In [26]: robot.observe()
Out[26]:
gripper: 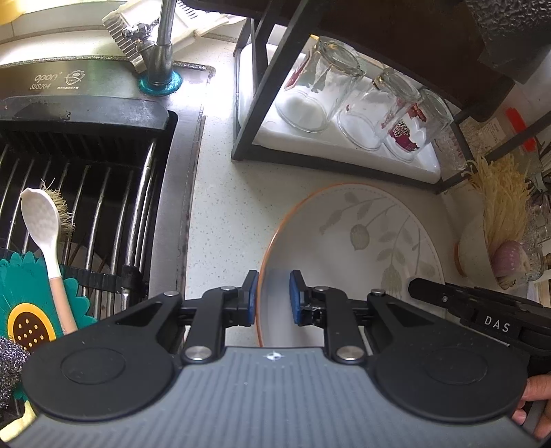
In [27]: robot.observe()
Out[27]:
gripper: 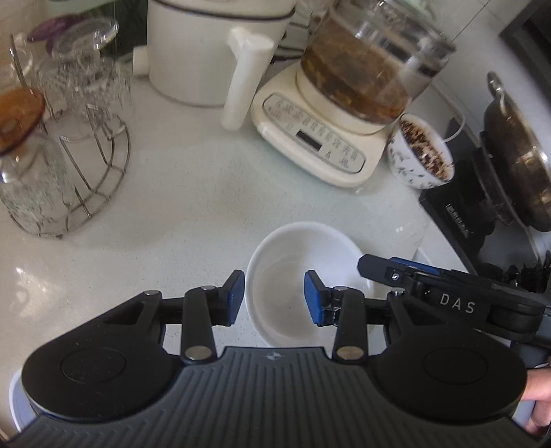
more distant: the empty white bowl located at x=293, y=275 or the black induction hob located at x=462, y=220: The black induction hob
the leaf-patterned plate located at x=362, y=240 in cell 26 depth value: 203 millimetres
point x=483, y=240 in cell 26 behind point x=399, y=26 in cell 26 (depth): 54 millimetres
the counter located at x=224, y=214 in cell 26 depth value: 192 millimetres
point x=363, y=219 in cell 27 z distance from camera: 306 millimetres
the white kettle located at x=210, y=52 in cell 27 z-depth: 210 millimetres
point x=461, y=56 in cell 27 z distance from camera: 493 millimetres
